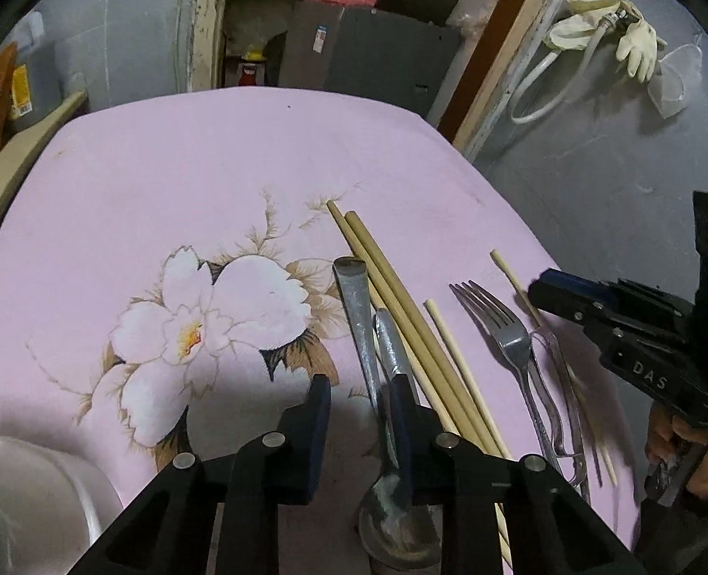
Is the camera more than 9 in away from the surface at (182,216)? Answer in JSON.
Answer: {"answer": false}
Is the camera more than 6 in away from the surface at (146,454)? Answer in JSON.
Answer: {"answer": false}
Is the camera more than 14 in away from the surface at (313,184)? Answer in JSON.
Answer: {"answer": false}
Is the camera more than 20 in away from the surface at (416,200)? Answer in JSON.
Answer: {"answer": false}
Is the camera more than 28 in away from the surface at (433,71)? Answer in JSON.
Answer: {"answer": true}
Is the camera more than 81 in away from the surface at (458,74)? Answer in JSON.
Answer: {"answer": false}
